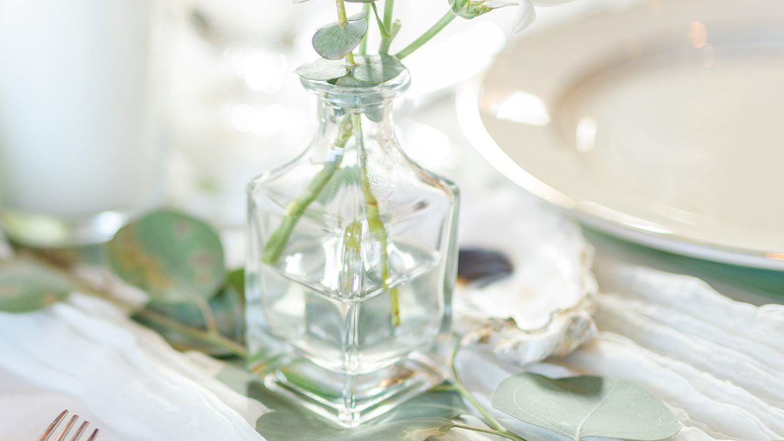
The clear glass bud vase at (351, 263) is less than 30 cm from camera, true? No.
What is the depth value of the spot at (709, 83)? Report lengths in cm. 85.6 cm.
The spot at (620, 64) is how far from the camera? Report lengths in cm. 87.4 cm.
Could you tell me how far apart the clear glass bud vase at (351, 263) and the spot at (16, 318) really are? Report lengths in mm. 140 mm.
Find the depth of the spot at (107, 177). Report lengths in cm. 78.1 cm.
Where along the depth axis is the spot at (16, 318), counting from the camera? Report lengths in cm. 71.6 cm.
